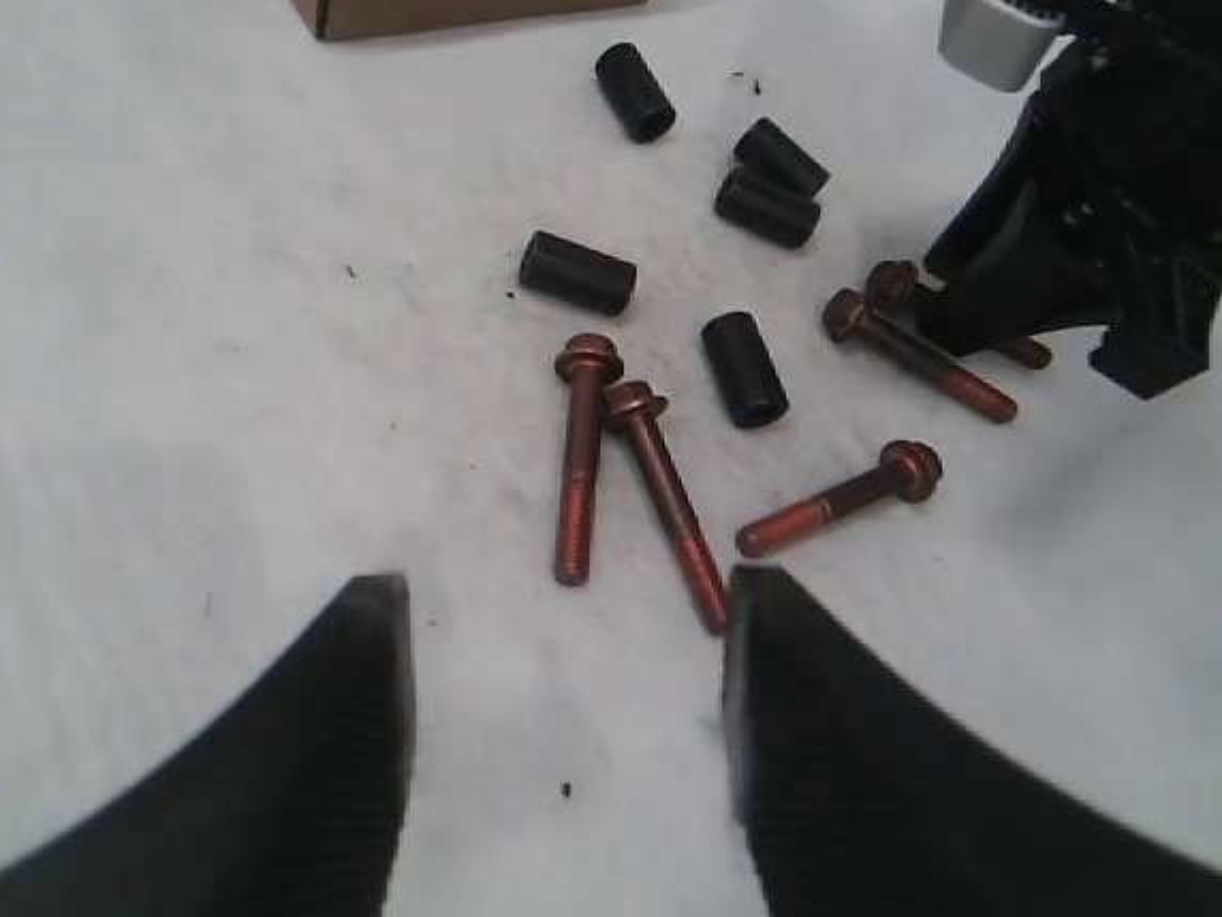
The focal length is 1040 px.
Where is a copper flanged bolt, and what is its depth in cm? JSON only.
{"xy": [590, 362], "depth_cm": 30.8}
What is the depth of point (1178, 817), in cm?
30.5
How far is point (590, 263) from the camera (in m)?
0.33
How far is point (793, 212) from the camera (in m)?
0.37
